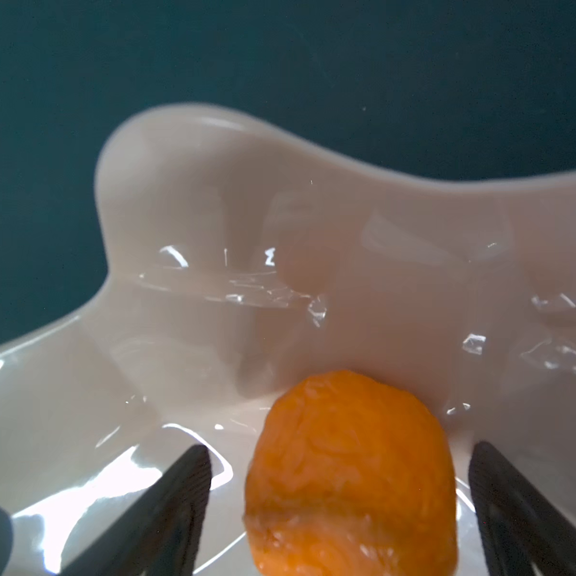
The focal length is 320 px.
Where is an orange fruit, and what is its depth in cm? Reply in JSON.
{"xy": [349, 473], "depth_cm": 7.0}
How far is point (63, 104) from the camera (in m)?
0.155
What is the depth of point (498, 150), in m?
0.096
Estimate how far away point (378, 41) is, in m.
0.106
